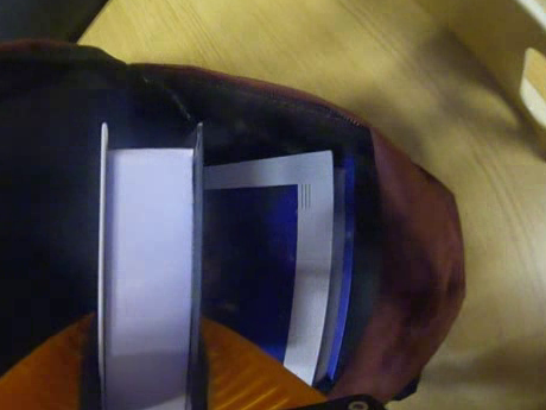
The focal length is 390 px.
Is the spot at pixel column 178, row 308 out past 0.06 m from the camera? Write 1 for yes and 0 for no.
1

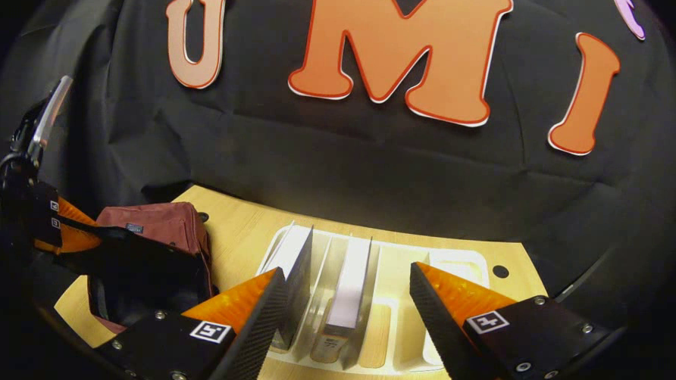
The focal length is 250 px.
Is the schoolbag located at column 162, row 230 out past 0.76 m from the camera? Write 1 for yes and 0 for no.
0

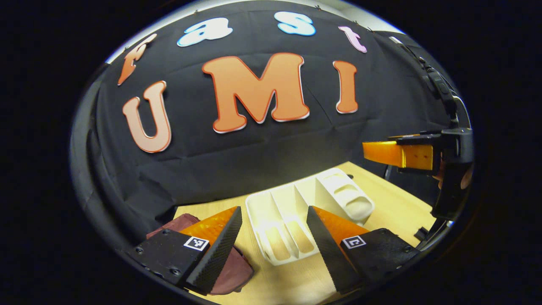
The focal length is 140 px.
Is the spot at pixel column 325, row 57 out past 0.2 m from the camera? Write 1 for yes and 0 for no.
1

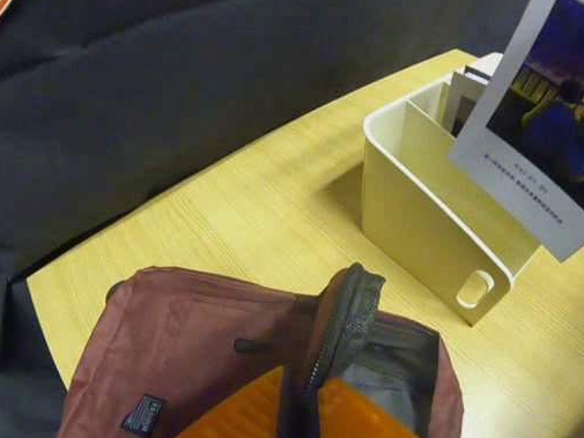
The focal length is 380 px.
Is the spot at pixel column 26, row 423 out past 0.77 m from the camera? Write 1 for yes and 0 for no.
0

